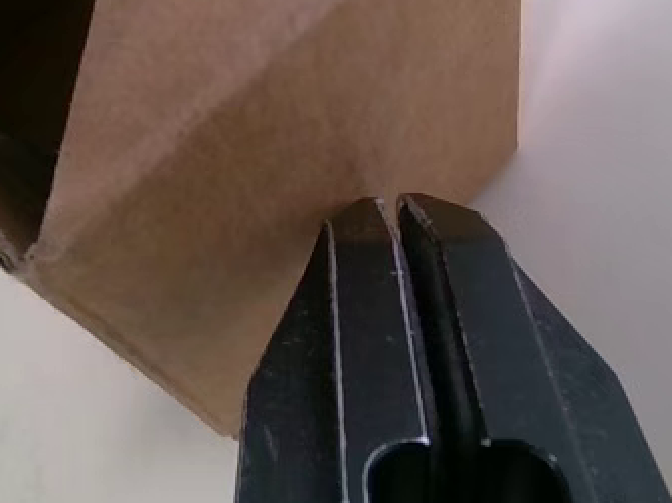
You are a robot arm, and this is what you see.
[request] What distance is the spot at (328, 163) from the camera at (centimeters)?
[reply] 8.8 cm.
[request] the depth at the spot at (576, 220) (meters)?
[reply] 0.119 m.
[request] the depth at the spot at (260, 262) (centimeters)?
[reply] 8.9 cm.
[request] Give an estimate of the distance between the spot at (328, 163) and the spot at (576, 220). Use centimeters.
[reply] 4.8 cm.
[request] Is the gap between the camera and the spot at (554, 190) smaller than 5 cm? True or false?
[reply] False.
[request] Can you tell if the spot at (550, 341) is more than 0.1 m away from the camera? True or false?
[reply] False.
